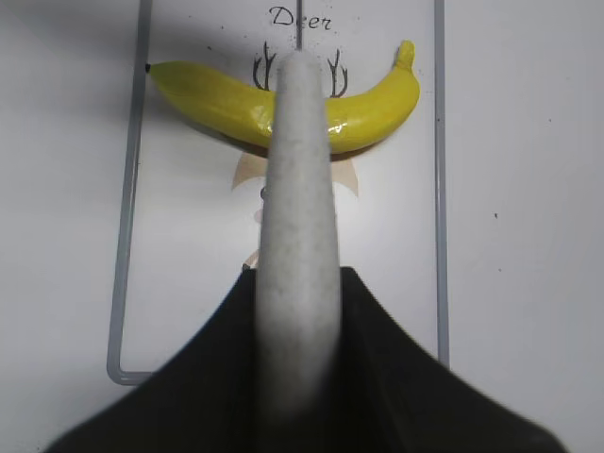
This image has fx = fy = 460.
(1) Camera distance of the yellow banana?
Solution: 12 inches
